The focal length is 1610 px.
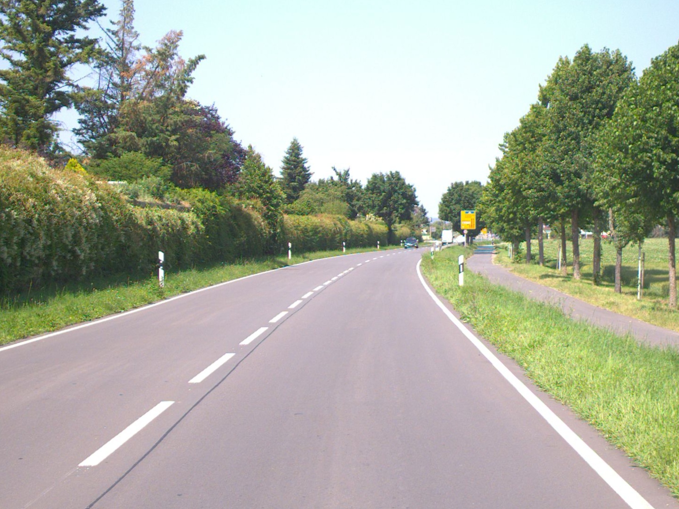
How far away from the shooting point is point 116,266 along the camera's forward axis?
45288 millimetres

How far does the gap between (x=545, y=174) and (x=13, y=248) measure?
45.9 meters

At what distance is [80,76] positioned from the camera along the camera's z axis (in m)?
68.2

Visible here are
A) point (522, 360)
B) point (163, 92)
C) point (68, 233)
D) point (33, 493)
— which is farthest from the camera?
point (163, 92)

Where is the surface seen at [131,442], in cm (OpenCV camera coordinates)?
(-153, 137, 1186)

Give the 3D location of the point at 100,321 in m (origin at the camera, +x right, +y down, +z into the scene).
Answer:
(-4.26, 1.19, 28.84)

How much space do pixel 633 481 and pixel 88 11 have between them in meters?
63.5

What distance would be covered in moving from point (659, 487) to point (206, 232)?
4964 cm

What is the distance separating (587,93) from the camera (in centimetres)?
7567

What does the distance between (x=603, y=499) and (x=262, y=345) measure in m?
13.1

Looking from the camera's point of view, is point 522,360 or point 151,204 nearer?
point 522,360

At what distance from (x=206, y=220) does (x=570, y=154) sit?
22.9 metres

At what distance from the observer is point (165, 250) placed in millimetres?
52038

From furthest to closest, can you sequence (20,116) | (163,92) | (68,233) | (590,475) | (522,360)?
(163,92) > (20,116) > (68,233) > (522,360) > (590,475)

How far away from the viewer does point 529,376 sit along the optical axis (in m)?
17.5

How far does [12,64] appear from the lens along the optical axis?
6836cm

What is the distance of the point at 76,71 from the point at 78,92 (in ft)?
19.9

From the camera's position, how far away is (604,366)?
53.6 feet

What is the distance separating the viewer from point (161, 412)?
1382cm

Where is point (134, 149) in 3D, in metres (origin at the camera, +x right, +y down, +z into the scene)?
(-8.77, -4.47, 68.95)

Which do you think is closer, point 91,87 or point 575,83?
point 91,87

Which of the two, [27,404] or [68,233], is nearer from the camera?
[27,404]

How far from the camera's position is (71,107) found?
230 ft
